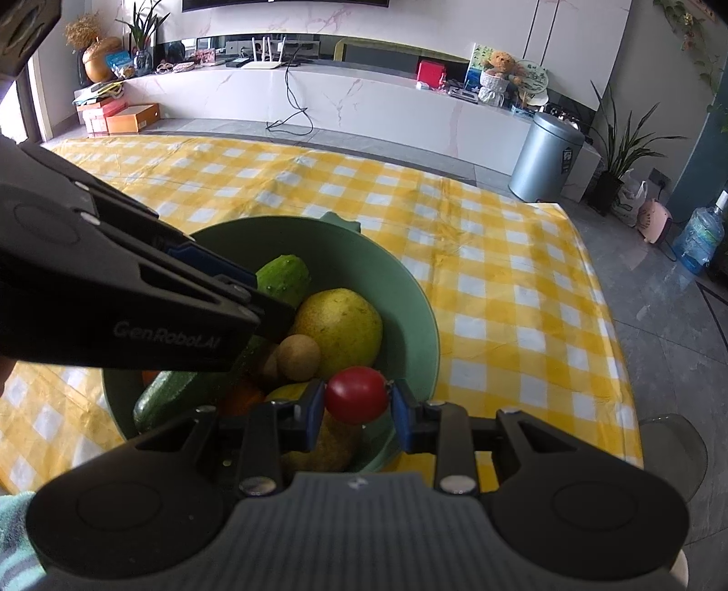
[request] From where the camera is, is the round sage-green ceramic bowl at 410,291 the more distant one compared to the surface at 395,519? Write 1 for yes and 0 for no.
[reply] 1
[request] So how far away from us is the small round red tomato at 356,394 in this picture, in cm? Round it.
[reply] The camera sees the small round red tomato at 356,394 at a depth of 13 cm.
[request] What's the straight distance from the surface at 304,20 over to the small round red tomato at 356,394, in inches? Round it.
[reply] Taking depth into account, the surface at 304,20 and the small round red tomato at 356,394 are 78 in apart.
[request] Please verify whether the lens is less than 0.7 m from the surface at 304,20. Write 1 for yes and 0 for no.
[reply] 0
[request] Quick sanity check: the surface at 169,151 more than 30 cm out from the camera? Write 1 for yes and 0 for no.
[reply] 1
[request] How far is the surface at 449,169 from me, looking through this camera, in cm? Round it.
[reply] The surface at 449,169 has a depth from the camera of 142 cm.
